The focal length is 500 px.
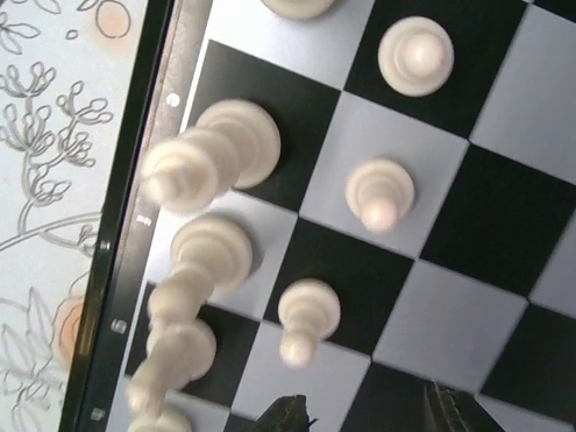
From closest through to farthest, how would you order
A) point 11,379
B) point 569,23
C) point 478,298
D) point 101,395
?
point 569,23 < point 478,298 < point 101,395 < point 11,379

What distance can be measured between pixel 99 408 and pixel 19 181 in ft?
0.23

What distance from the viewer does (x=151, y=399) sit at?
0.369 ft

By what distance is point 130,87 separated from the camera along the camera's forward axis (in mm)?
125

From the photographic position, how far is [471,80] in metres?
0.11

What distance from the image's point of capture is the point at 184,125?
0.405ft

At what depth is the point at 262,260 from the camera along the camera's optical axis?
13.0 centimetres

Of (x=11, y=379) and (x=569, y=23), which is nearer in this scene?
(x=569, y=23)

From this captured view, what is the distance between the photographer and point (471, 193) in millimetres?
115

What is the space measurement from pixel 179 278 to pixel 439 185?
0.06m

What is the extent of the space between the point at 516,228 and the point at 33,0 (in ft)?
0.44

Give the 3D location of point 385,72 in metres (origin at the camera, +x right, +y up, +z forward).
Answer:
(0.021, 0.031, 0.107)

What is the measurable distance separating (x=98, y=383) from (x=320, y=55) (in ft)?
0.36

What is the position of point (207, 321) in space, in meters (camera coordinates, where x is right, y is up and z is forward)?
(-0.021, -0.029, 0.138)

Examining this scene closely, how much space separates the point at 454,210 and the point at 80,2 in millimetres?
107

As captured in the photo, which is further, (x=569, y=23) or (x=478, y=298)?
(x=478, y=298)

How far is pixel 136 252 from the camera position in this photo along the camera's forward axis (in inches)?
5.32

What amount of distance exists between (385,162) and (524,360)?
67 millimetres

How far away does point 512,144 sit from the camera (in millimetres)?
111

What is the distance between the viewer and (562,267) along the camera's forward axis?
0.382 feet

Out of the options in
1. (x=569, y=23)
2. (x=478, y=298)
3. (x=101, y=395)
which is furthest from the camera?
(x=101, y=395)

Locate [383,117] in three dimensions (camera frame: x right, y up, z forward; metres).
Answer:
(0.022, 0.023, 0.114)
